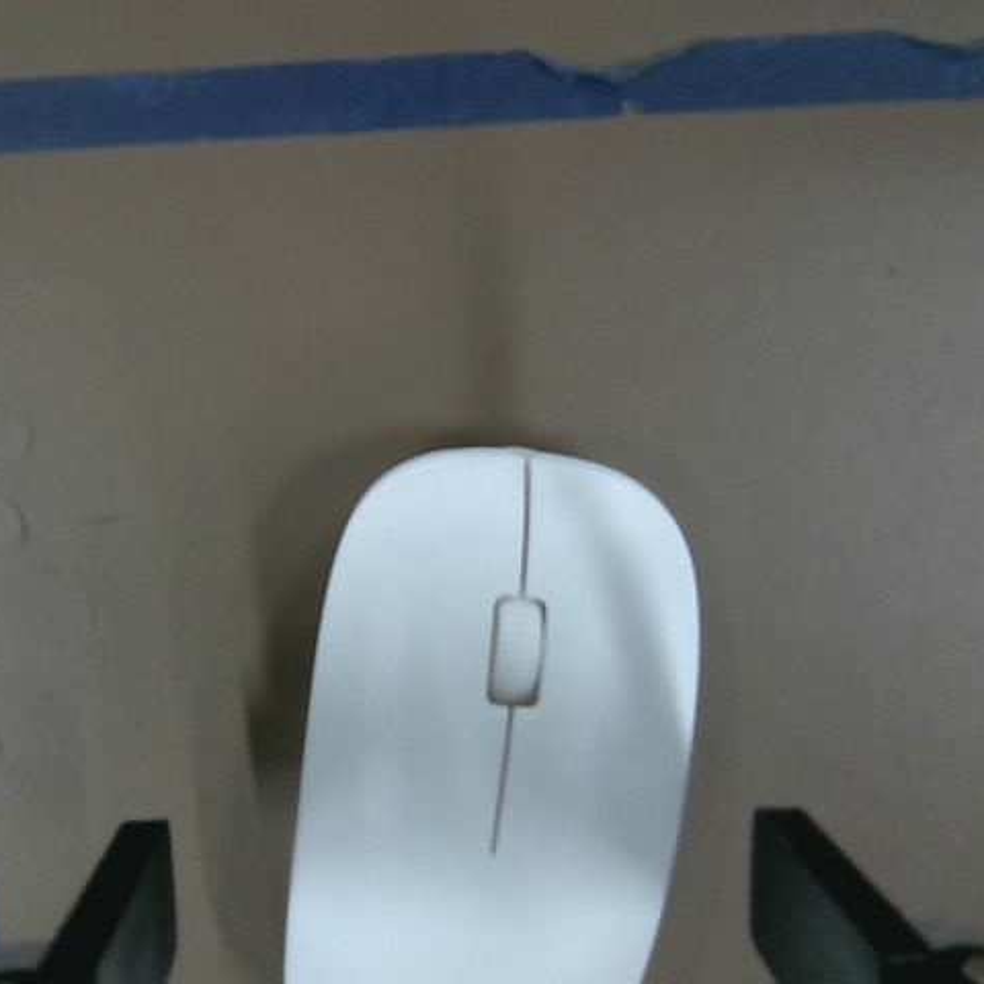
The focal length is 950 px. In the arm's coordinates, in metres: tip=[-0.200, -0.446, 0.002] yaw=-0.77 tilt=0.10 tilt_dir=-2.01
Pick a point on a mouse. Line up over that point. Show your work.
Mouse: at (507, 665)
Going straight down, the gripper lands at: (457, 841)
Offset right in the image ≈ 0.006 m
Offset up in the image ≈ 0.037 m
Image right, in the arm's axes = (cos(yaw), sin(yaw)) = (cos(-0.77), sin(-0.77)) = (0.718, -0.696)
Image up, in the arm's axes = (-sin(yaw), cos(yaw)) = (0.696, 0.718)
Move = offset right × image right + offset up × image up = 0.006 × (0.718, -0.696) + 0.037 × (0.696, 0.718) = (0.030, 0.022) m
Target = tip + move = (-0.200, -0.446) + (0.030, 0.022) = (-0.170, -0.424) m
Distance to move = √(0.030² + 0.022²) = 0.037 m
Lined up to begin with (within 0.02 m)? 0.037 ≥ 0.02, so no
